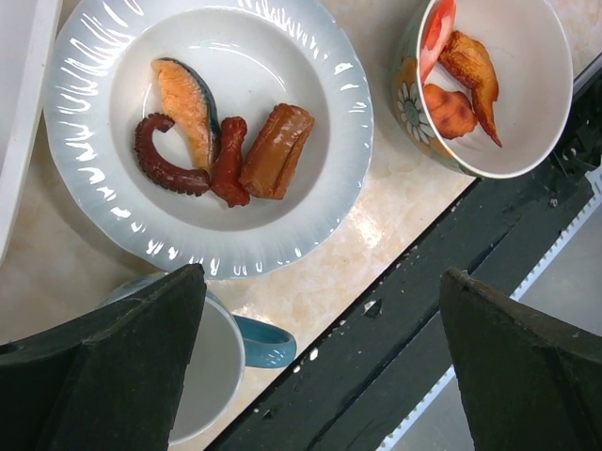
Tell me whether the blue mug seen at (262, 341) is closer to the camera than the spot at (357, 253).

Yes.

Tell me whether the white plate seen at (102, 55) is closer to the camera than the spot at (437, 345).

Yes.

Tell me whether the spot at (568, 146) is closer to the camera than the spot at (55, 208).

No.

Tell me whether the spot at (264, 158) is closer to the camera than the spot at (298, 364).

Yes.

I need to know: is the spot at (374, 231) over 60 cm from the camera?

No.

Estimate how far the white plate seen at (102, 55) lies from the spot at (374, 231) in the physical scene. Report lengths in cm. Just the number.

23.7

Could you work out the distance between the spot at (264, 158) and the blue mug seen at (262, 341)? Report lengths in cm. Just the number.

12.1

